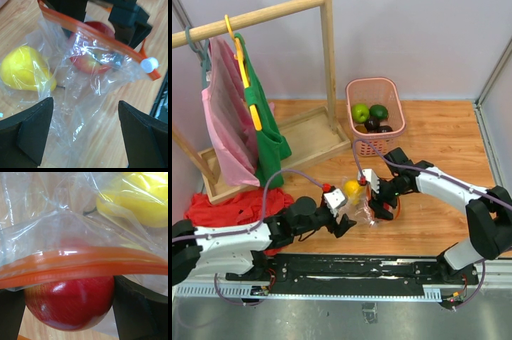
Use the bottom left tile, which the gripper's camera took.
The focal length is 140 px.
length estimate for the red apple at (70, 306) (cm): 6.4
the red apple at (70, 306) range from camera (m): 0.094
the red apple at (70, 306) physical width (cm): 3.8
